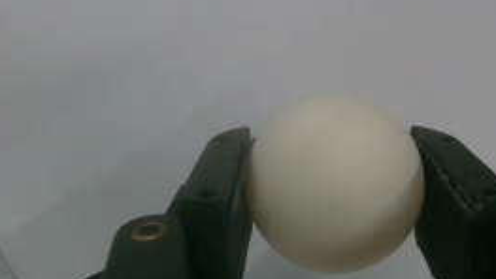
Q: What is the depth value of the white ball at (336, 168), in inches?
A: 3 inches.
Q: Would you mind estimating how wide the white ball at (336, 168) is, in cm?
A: 3 centimeters.
